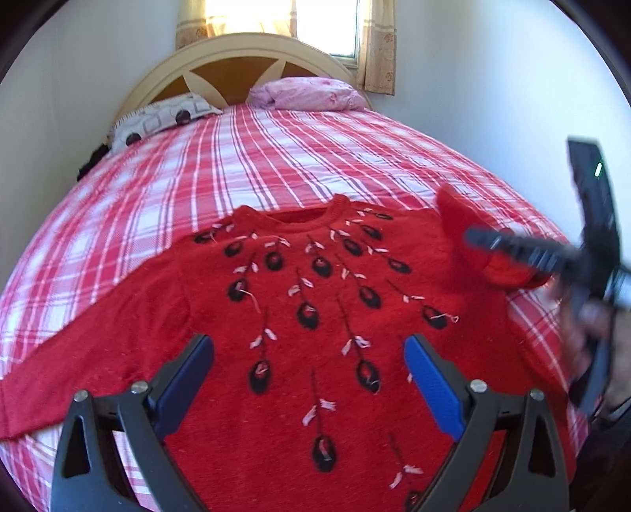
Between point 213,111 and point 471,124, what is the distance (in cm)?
168.3

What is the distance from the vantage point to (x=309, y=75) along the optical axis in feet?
4.058

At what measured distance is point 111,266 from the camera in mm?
263

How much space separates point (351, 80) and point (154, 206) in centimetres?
164.0

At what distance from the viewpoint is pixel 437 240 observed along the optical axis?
0.967 feet

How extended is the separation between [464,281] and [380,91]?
1.774 metres

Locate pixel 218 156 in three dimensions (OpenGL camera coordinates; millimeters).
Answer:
(-228, 286, -539)

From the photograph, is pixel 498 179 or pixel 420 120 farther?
pixel 420 120

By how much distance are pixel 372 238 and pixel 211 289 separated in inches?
7.93

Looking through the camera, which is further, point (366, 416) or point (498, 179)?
point (498, 179)

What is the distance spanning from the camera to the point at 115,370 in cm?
16.0

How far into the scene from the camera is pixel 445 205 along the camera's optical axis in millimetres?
210

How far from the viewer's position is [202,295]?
0.227 m

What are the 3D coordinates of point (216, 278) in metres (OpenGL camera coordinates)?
(-0.098, -0.011, -0.245)

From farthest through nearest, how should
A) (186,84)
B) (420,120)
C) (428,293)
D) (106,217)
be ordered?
(420,120)
(186,84)
(106,217)
(428,293)

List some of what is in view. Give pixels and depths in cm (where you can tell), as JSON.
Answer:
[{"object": "headboard", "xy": [245, 51]}, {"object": "plaid bedspread", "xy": [256, 158], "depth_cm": 51.4}, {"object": "sweater", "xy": [316, 315], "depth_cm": 21.8}]

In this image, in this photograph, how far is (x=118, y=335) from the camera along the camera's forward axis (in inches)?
7.34

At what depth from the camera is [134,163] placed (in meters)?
0.587
